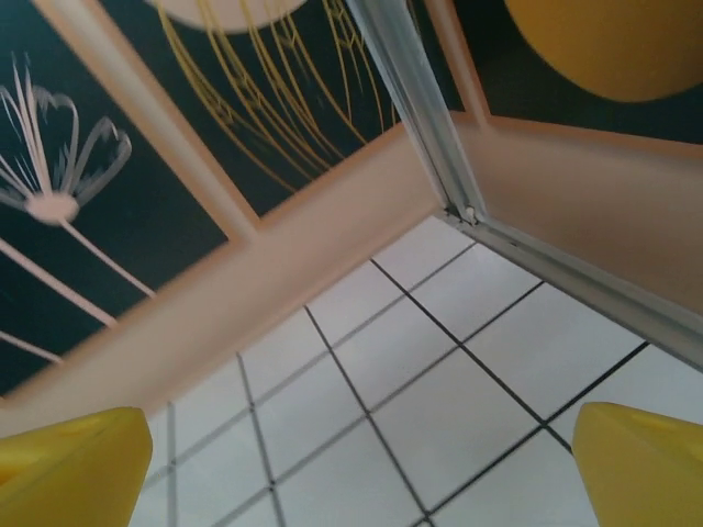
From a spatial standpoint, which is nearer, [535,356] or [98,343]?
[535,356]

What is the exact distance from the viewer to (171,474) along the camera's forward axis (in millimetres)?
430

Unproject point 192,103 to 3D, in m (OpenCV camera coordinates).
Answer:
(-0.162, -0.168, 0.442)

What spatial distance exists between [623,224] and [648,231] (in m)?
0.023

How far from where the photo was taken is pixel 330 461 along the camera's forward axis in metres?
0.352

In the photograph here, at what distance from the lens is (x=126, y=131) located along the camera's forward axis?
16.93 inches

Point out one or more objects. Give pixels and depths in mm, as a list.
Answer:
- dark floral wall panel [132, 165]: 444 mm
- corner post [423, 121]: 514 mm

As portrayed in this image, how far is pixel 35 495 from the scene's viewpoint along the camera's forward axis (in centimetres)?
6.2

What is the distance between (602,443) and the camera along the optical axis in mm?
82

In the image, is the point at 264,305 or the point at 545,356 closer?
the point at 545,356

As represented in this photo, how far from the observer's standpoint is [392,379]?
385mm

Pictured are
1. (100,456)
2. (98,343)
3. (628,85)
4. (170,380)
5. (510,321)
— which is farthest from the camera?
(170,380)

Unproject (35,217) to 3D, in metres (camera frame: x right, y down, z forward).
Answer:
(-0.316, -0.050, 0.430)

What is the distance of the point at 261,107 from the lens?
1.531 feet

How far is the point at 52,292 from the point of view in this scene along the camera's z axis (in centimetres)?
46.2

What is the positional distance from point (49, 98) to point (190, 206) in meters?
0.158

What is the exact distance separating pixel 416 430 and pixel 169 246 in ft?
1.093

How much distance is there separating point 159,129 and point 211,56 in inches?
3.53
